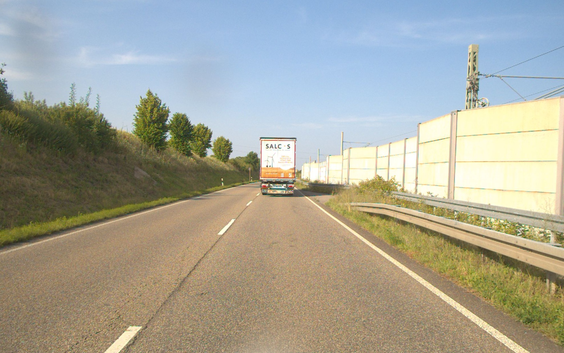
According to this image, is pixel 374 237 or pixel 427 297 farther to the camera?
pixel 374 237

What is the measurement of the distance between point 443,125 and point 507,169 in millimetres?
4430

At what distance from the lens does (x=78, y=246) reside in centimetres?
1017

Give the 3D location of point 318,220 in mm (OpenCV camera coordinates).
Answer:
(1234, 1436, 16581)

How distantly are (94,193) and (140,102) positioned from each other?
105ft

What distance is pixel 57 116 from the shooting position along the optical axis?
1077 inches

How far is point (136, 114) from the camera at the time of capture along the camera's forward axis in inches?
2095

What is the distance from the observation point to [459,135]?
66.2 ft

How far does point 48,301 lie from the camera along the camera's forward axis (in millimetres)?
5796

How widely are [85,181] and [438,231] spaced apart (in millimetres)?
18506

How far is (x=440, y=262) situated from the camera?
27.1 ft

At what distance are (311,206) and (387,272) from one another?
15940mm

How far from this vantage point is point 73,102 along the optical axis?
1155 inches

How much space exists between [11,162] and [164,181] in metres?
19.8

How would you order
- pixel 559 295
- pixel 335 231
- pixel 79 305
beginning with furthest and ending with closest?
pixel 335 231 > pixel 559 295 > pixel 79 305

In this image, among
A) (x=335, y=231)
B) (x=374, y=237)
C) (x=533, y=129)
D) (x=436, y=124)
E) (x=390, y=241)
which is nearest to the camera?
(x=390, y=241)

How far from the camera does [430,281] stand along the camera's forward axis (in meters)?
7.21

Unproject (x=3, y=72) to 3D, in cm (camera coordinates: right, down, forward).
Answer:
(-1394, -493, 2447)

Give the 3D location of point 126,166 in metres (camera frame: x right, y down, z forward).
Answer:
(-10.91, -0.69, 34.34)

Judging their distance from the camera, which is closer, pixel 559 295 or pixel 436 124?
pixel 559 295

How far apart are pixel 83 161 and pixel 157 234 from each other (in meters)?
16.7

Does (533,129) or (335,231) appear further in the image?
(533,129)

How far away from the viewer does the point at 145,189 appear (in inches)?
1254
